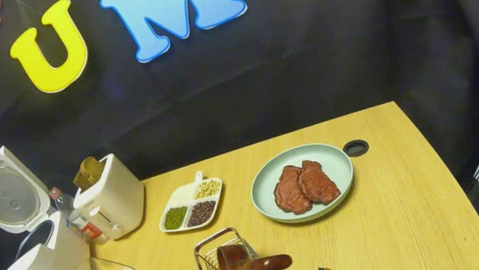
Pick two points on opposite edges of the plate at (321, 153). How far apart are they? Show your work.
True size ≈ 20.3 cm
Edges: (256, 207), (350, 160)
Size in pixels = √((350 − 256)² + (207 − 160)²) = 105 px
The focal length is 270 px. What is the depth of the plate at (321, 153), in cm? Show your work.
Distance = focal length × true size ÷ size in pixels = 270 × 20.3 ÷ 105 = 52.2 cm
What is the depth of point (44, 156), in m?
0.827
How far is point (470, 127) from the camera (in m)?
0.566
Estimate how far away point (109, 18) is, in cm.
56.1
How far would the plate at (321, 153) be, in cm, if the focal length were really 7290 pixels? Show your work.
Distance = focal length × true size ÷ size in pixels = 7290 × 20.3 ÷ 105 = 1409.4 cm
